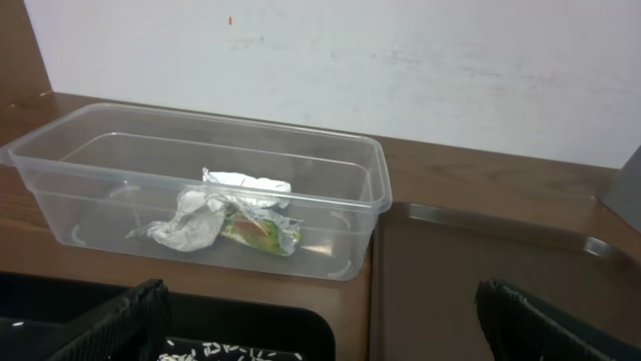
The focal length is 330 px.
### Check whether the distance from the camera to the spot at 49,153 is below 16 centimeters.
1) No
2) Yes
1

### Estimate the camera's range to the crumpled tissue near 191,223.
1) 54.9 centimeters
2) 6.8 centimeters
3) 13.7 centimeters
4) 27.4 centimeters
4

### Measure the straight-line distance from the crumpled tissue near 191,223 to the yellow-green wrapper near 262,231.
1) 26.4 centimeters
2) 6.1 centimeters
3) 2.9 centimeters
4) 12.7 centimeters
2

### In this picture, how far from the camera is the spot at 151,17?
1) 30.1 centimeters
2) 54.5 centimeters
2

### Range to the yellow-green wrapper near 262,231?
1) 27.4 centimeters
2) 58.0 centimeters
1

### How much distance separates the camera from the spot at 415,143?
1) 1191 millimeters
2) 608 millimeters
2

